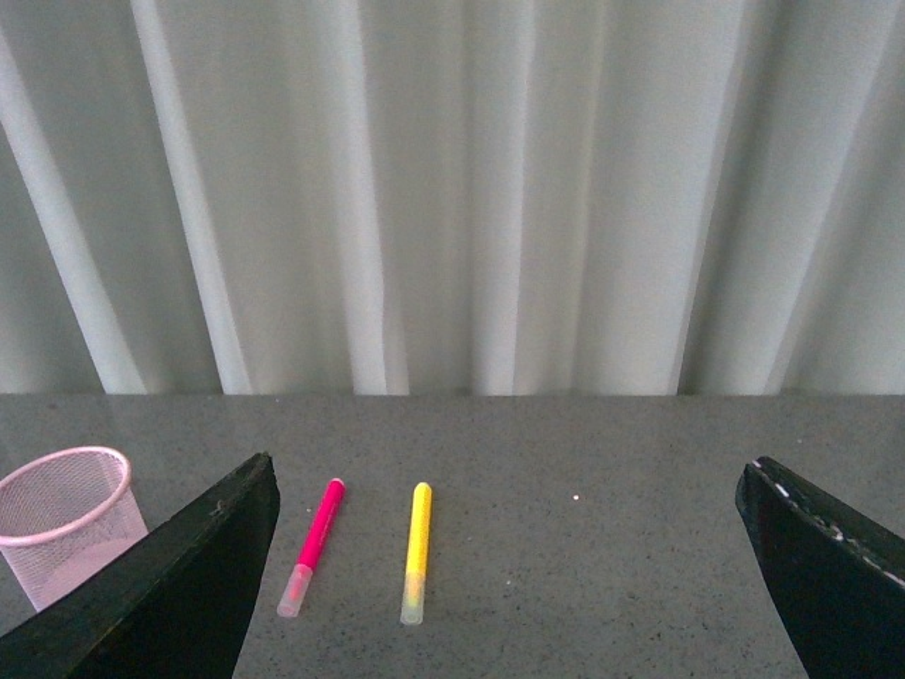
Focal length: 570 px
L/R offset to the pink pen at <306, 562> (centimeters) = 12.3 to the left
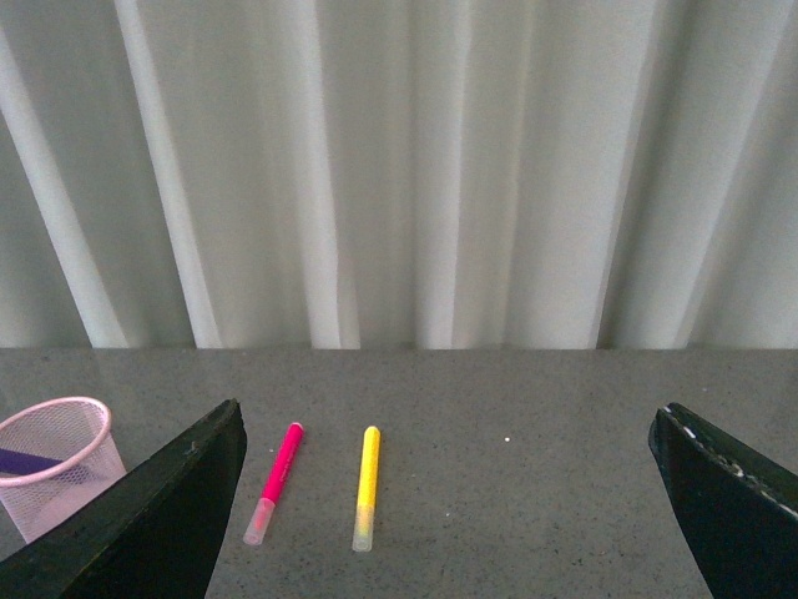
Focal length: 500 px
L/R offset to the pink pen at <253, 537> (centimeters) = 12.7 to the left
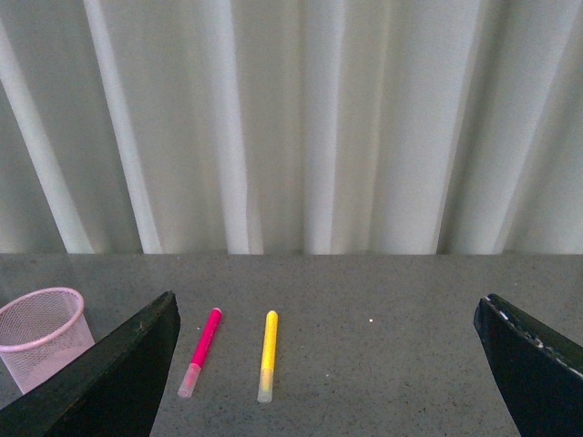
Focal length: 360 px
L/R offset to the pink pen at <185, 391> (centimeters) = 12.7 to the left
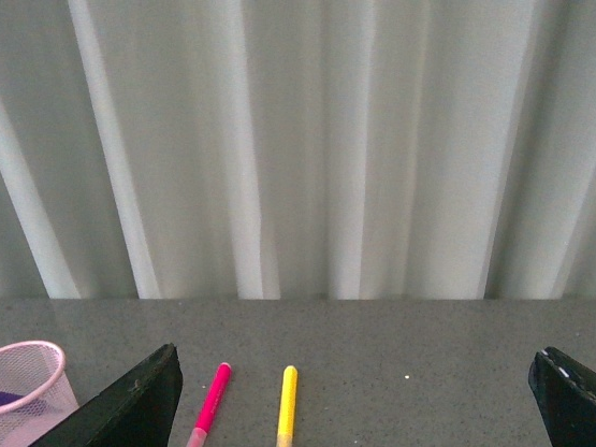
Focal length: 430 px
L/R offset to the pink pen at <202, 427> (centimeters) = 12.2 to the left
